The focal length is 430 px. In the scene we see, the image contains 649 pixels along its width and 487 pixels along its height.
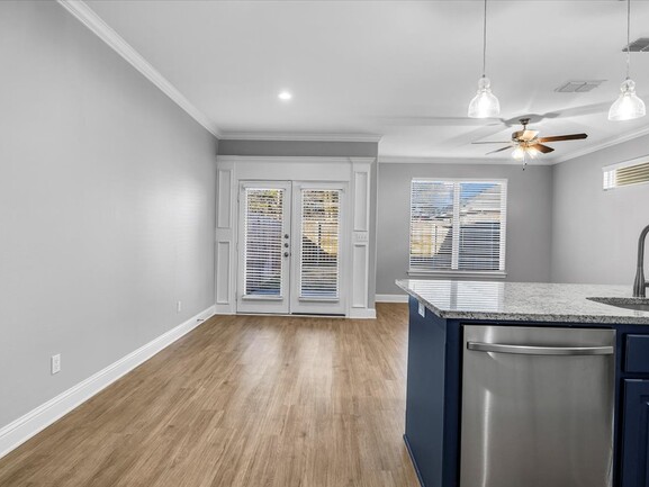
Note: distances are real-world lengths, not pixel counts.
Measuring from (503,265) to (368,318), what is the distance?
333cm

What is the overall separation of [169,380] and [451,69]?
3.59 metres

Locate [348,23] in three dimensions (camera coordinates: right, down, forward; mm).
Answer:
(166, -1553, 3016)

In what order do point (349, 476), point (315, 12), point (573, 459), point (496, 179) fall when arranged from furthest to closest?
point (496, 179) → point (315, 12) → point (349, 476) → point (573, 459)

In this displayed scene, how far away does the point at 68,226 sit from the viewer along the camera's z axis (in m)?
2.74

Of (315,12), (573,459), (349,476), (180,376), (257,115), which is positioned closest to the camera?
(573,459)

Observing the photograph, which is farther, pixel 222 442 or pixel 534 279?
pixel 534 279

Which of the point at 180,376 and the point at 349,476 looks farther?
the point at 180,376

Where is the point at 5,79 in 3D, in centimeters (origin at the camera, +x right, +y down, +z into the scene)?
(-164, -84, 218)

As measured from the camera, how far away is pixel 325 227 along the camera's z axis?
626 centimetres

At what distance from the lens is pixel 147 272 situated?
3957mm

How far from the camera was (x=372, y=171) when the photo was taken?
6267mm

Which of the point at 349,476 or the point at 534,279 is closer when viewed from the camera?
the point at 349,476

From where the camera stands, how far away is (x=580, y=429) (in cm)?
164

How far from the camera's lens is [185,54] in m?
3.60

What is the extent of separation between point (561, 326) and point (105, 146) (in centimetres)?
314

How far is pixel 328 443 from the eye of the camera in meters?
2.46

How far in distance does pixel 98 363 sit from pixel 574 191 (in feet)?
24.2

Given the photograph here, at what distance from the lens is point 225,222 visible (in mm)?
6280

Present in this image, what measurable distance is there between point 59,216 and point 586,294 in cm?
311

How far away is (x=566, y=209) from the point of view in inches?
295

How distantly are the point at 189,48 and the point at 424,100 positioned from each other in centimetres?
252

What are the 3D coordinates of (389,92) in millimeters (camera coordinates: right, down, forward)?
(676, -1565, 4450)
